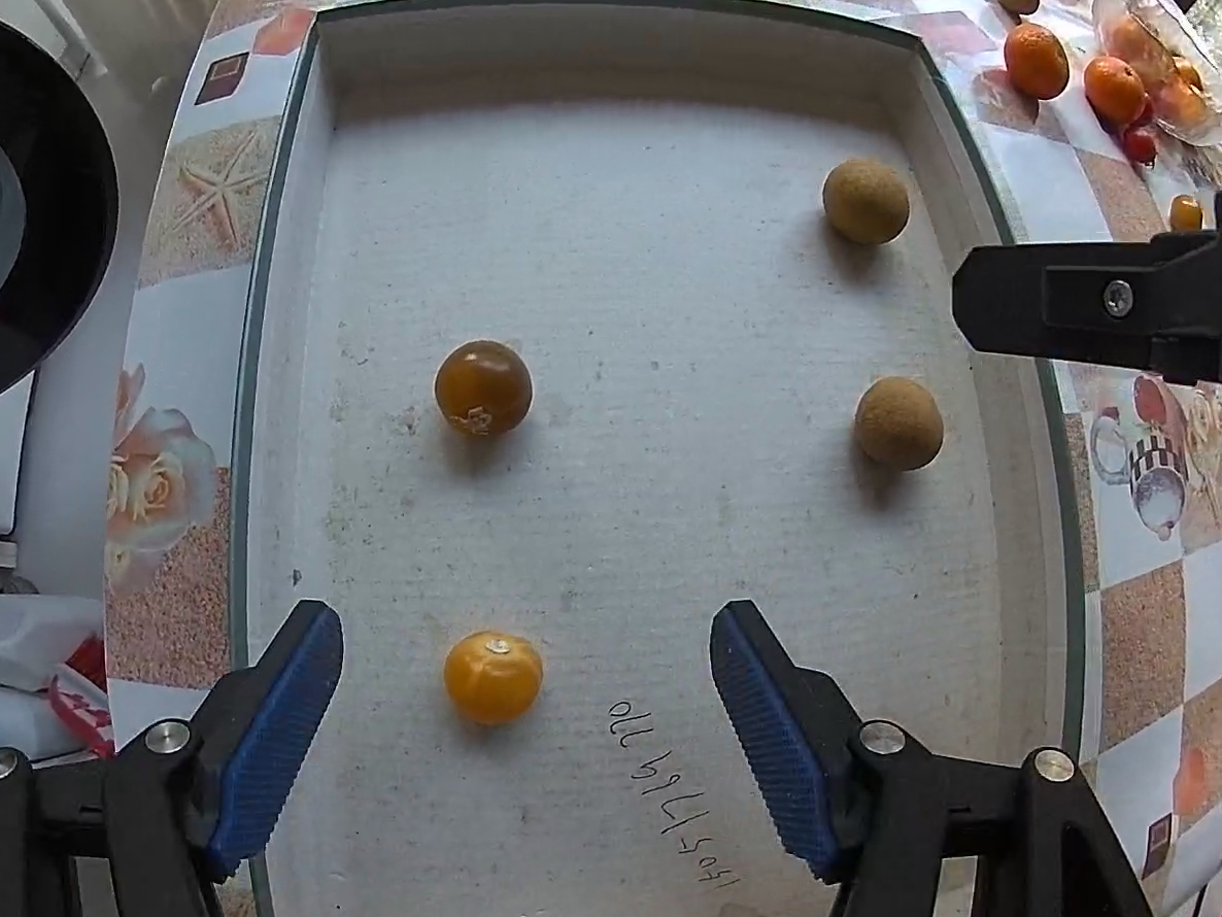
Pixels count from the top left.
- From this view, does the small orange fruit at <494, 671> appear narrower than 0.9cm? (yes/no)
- No
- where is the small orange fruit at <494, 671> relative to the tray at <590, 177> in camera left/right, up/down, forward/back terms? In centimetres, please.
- 2.7cm left; 13.0cm down; 4.5cm back
